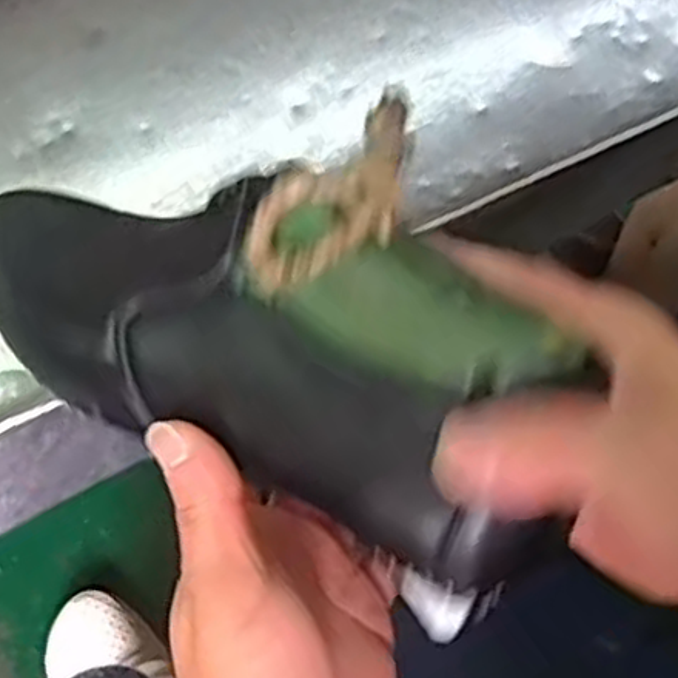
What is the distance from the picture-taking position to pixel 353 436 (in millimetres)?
309

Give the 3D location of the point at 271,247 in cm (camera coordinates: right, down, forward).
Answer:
(-2.1, -2.7, 31.7)

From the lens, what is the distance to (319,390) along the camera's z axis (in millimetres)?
313

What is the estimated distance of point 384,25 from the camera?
1.677 ft

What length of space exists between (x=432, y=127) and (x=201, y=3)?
13.0 cm

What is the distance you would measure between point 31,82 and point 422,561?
0.319 meters

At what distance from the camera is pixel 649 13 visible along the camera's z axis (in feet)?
1.679

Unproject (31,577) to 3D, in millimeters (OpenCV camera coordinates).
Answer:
(-334, 259, 1093)

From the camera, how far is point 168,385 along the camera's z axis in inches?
13.07

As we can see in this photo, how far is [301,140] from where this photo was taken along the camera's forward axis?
494 mm

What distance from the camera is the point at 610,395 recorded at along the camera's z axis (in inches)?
11.51

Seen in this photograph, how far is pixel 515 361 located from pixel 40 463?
0.224 metres

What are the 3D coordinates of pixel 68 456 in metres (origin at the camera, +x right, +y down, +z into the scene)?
(-0.115, 0.051, 0.432)

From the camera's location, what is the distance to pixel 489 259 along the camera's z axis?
326 millimetres

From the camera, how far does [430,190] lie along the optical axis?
0.472m
